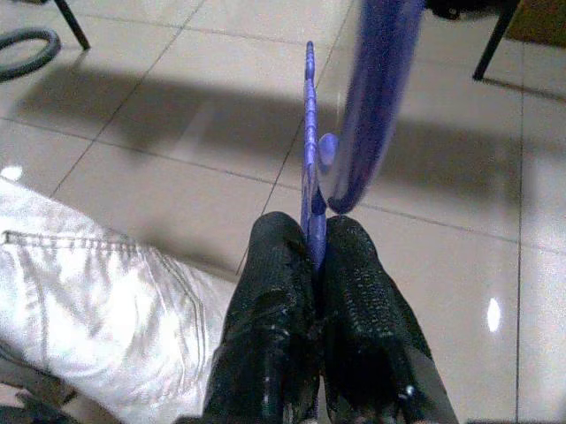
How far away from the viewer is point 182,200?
85.7cm

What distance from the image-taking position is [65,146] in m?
0.964

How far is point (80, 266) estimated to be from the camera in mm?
278

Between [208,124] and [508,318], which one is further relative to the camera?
[208,124]

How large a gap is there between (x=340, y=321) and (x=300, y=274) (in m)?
0.011

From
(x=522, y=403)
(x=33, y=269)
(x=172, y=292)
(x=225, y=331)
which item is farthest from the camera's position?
(x=522, y=403)

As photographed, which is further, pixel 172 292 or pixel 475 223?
pixel 475 223

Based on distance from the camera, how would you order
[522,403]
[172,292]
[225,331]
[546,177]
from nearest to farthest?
[225,331]
[172,292]
[522,403]
[546,177]

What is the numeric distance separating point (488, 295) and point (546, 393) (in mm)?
171

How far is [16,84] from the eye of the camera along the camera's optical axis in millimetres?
1116

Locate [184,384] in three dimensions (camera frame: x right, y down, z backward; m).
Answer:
(-0.088, 0.154, -0.319)

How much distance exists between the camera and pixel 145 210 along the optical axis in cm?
85.0

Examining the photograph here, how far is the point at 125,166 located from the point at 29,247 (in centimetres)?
71.4

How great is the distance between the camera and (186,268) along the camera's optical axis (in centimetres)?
37.4

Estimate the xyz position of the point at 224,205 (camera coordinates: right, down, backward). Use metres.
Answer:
(-0.138, -0.012, -0.842)

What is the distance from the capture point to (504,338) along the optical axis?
25.57 inches

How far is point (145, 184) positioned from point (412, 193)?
0.637 meters

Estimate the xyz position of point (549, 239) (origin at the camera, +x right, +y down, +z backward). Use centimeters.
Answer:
(54.7, 6.0, -73.9)

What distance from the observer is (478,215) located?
78.0 centimetres

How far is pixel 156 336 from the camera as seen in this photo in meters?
0.307

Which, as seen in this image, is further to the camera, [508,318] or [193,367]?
[508,318]

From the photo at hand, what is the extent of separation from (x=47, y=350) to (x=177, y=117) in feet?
2.716

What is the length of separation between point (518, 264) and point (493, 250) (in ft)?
0.164
